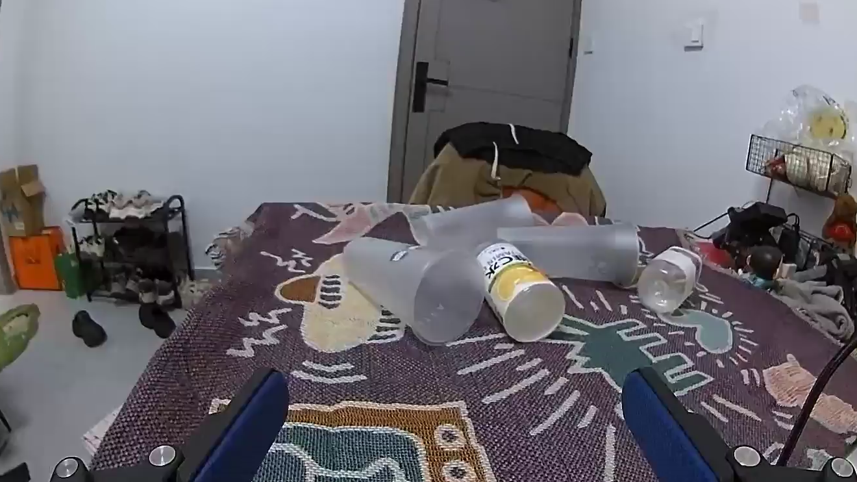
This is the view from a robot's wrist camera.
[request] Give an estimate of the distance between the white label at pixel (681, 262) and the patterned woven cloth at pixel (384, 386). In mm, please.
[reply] approx. 380 mm
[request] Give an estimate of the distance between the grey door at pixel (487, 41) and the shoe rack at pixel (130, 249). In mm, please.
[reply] approx. 1928 mm
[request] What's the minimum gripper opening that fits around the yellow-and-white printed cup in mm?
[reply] approx. 56 mm
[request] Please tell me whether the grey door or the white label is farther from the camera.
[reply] the grey door
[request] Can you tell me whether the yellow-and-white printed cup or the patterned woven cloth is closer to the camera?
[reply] the patterned woven cloth
